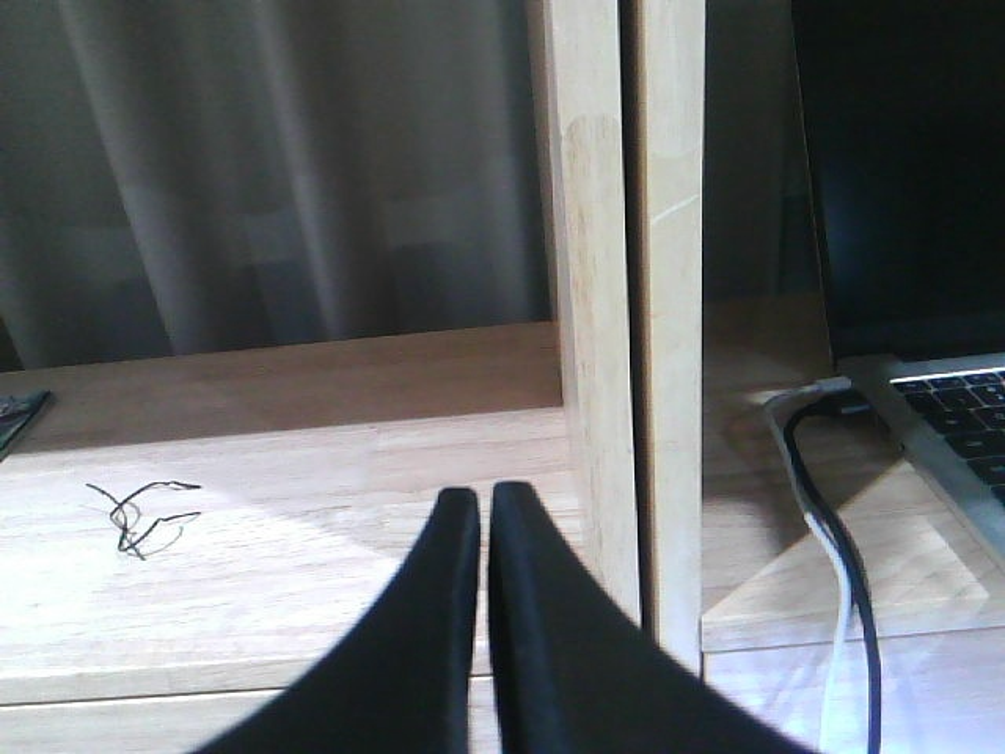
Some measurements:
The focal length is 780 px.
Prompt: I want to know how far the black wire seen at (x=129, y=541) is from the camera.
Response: 39.4 centimetres

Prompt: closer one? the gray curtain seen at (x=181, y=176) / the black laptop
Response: The black laptop

